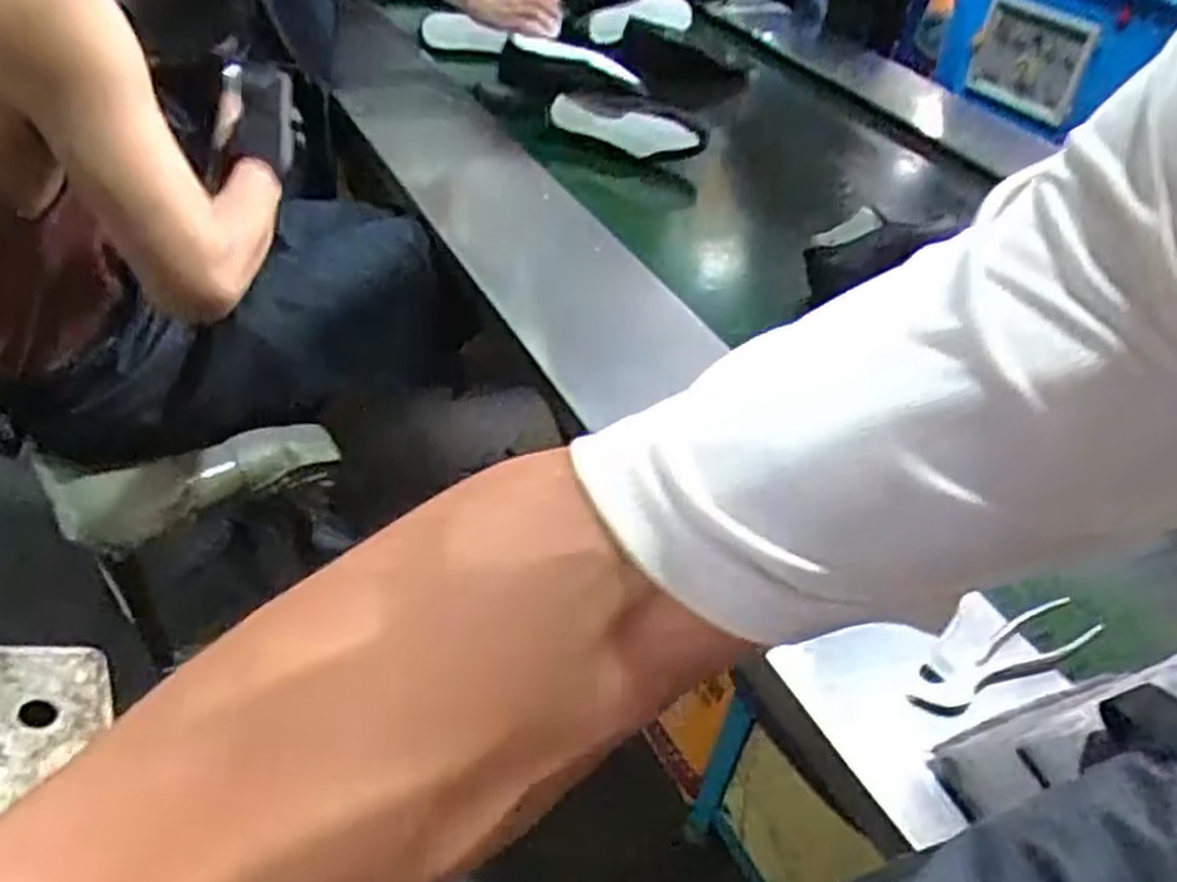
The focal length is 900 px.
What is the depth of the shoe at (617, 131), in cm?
147.1
